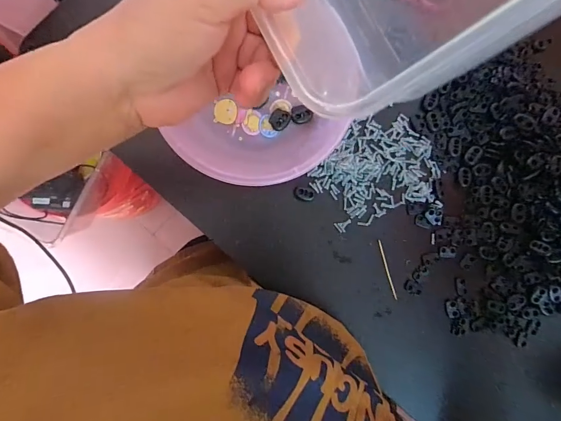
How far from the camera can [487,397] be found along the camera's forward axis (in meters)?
0.365

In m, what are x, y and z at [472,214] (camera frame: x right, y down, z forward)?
(0.205, 0.005, 0.381)

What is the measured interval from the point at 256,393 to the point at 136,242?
91.2 cm

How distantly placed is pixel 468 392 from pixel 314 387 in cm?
21.7

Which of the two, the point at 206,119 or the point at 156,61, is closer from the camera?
the point at 156,61

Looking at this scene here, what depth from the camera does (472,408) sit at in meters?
0.365

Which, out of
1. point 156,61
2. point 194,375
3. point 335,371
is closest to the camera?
point 156,61

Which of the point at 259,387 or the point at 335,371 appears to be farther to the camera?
the point at 335,371

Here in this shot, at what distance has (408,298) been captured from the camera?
14.76 inches

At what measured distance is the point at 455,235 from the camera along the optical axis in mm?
381

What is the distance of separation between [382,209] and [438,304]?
11.7 centimetres

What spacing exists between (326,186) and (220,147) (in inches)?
4.49

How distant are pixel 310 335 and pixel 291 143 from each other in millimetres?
186

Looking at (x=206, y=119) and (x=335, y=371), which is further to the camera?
(x=206, y=119)

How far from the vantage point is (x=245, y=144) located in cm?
35.9

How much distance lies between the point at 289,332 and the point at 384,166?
0.199 m

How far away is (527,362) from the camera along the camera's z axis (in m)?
0.379

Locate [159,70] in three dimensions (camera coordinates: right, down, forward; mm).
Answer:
(-58, -67, 172)

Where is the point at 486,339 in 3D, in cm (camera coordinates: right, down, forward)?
(21.9, 13.7, 38.1)

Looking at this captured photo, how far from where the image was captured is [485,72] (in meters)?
0.381

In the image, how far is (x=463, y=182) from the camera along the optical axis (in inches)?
15.04

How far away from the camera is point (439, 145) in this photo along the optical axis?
385 millimetres

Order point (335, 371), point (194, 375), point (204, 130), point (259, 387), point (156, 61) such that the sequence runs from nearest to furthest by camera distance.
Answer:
point (156, 61) < point (194, 375) < point (259, 387) < point (335, 371) < point (204, 130)
